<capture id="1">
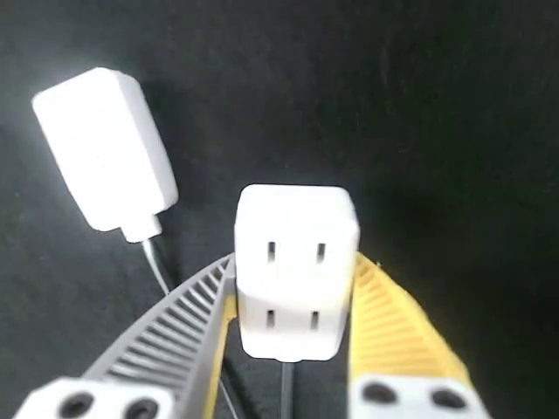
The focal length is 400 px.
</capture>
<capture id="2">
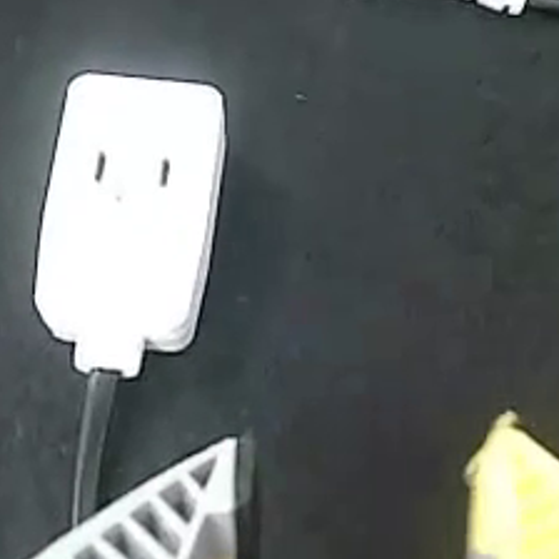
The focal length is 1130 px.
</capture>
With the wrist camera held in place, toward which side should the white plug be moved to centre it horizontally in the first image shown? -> right
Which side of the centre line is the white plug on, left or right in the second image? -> left
